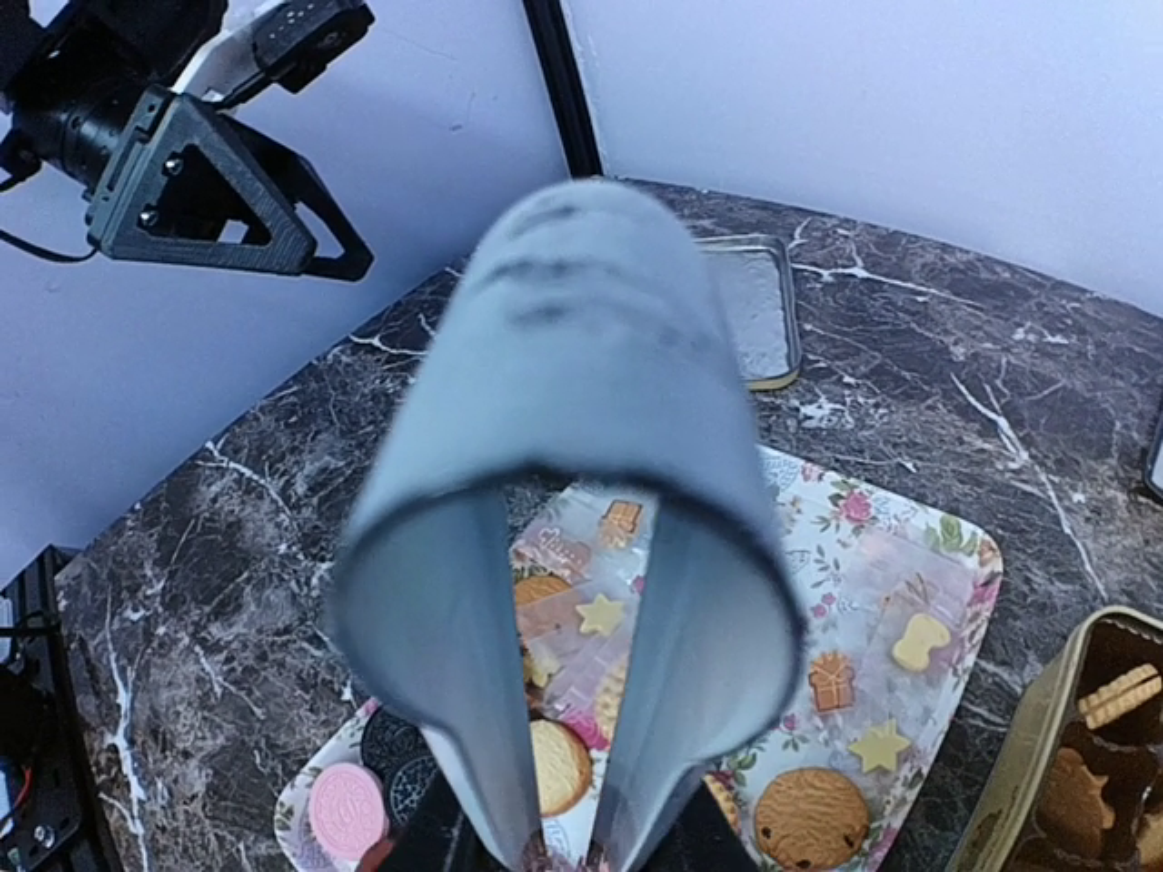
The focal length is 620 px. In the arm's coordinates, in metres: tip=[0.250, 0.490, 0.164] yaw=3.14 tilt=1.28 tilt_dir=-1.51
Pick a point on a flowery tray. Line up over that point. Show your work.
Flowery tray: pixel (878, 558)
Spot straight below the gripper: (658, 868)
Offset right in the image ≈ 0.112 m
Offset up in the image ≈ 0.115 m
Image right, in the arm's axes = (cos(yaw), sin(yaw)) = (cos(3.14), sin(3.14)) = (-1.000, 0.002)
Image up, in the arm's axes = (-sin(yaw), cos(yaw)) = (-0.002, -1.000)
Move = offset right · image right + offset up · image up = 0.112 · (-1.000, 0.002) + 0.115 · (-0.002, -1.000) = (-0.112, -0.115) m
Target = tip + move = (0.250, 0.490) + (-0.112, -0.115) = (0.138, 0.375) m
Distance to move = √((-0.112)² + (-0.115)²) = 0.161 m
Lined up before the move (within 0.02 m)? 0.161 ≥ 0.02, so no
